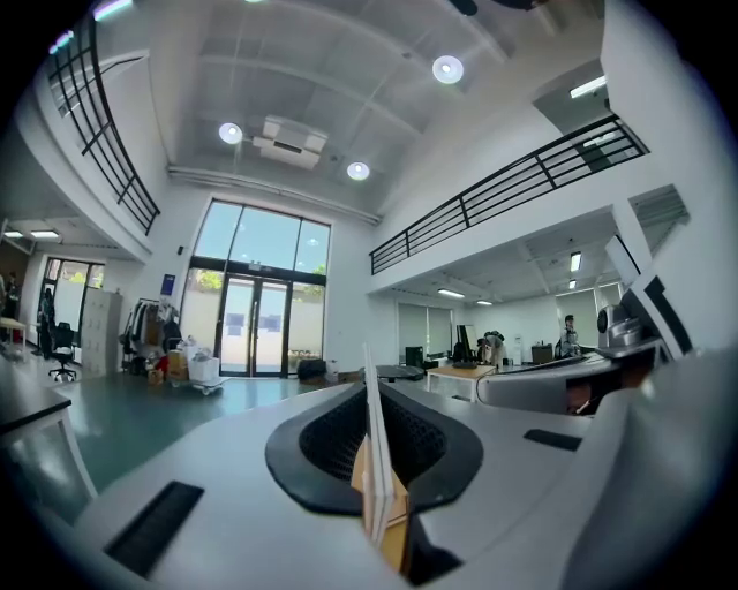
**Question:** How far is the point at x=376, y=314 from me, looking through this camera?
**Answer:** approx. 485.1 cm

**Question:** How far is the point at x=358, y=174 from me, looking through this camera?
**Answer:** approx. 345.6 cm

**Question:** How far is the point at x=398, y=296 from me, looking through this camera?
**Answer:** approx. 536.1 cm

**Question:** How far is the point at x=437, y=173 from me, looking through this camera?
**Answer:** approx. 305.7 cm

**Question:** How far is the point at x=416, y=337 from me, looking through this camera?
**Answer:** approx. 557.4 cm

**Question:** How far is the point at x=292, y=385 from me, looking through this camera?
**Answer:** approx. 319.5 cm

